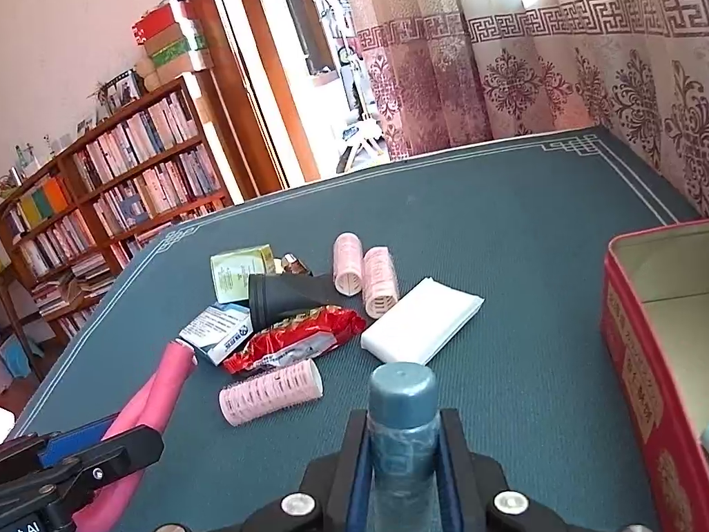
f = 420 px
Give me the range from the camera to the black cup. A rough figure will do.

33cm

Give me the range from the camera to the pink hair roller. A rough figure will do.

27cm

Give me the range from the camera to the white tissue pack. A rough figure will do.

29cm

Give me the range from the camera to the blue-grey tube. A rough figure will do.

10cm

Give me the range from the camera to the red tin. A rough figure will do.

18cm

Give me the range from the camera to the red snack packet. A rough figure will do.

30cm

